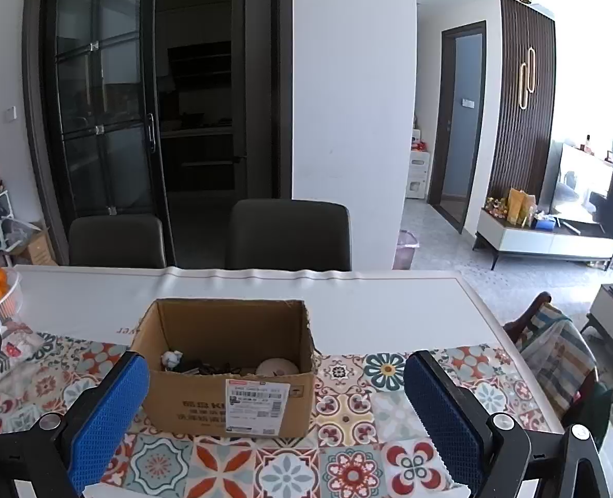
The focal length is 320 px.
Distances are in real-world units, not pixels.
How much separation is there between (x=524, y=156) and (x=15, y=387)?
3372mm

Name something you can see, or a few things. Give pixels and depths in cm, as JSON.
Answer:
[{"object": "patterned tile runner", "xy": [287, 472], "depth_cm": 36.1}]

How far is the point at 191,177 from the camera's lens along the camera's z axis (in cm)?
342.0

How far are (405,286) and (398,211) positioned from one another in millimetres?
984

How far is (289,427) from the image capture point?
0.390 metres

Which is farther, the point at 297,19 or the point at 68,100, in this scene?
the point at 68,100

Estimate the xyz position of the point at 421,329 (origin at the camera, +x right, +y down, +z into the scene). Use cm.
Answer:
(25.0, 17.0, 64.4)

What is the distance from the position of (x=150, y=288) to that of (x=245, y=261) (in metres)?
0.324

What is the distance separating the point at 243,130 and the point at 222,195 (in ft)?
6.366

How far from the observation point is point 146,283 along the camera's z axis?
0.743 metres

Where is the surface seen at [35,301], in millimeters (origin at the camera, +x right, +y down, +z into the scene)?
(-725, 133, 624)

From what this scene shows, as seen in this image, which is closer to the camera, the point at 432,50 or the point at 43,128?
the point at 43,128

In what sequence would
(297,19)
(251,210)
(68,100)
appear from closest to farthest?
1. (251,210)
2. (297,19)
3. (68,100)

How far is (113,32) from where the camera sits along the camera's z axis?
1.193 meters

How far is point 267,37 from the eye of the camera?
1394 millimetres

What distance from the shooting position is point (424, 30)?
3037mm

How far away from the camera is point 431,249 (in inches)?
104.28

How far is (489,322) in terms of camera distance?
65.9 cm
